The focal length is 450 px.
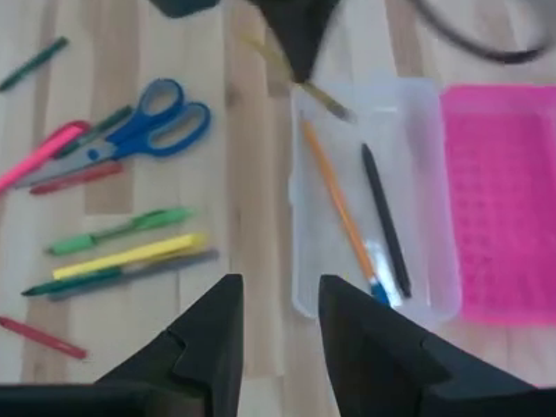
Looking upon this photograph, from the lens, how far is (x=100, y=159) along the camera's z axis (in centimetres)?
41.4

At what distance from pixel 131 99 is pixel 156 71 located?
0.040m

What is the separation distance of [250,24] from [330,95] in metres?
0.116

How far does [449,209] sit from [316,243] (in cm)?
11.5

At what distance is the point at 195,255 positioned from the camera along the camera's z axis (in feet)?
1.300

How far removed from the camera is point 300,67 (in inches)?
12.32

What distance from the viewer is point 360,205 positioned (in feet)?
1.382

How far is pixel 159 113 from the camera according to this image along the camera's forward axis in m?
0.435

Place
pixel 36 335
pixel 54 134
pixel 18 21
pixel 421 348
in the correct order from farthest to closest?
1. pixel 18 21
2. pixel 54 134
3. pixel 36 335
4. pixel 421 348

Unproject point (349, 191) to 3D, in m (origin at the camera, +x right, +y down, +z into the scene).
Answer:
(0.065, -0.016, 0.425)

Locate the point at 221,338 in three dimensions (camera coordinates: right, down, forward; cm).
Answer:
(-0.9, 2.1, 7.1)

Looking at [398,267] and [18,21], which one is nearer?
[398,267]

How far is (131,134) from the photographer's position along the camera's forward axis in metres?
0.420

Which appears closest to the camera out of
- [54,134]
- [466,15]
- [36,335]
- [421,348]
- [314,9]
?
[421,348]

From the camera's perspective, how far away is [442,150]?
407mm

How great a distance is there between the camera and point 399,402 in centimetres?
6.6

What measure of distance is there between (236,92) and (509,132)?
26.7 centimetres

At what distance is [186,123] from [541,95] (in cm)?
33.5

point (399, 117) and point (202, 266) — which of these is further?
point (399, 117)

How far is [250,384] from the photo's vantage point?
1.211 ft

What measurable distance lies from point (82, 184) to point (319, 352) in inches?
10.33

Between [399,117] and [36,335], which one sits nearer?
[36,335]

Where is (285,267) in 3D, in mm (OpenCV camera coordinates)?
(6, 52, 402)
